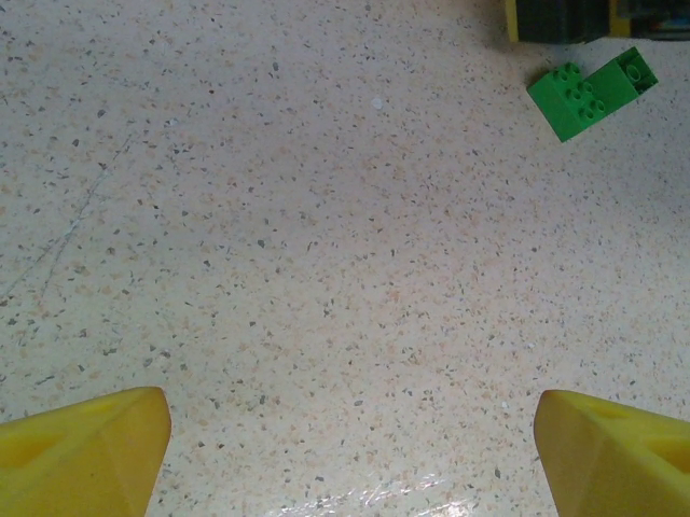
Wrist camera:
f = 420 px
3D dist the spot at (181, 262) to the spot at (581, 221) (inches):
10
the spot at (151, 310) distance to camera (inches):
7
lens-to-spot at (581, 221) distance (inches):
12
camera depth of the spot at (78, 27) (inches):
8
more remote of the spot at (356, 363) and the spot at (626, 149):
spot at (626, 149)
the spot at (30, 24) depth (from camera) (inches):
8
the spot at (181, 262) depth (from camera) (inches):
8
